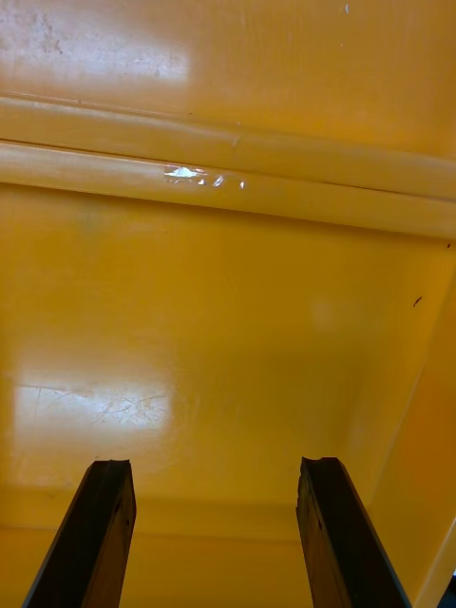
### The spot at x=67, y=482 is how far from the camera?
Approx. 27.5 cm.

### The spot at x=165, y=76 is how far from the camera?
Approx. 18.7 cm.

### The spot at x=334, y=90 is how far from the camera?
Approx. 19.2 cm.

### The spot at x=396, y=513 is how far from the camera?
Approx. 26.3 cm.

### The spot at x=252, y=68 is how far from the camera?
Approx. 18.7 cm.

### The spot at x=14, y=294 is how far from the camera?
Approx. 22.3 cm.

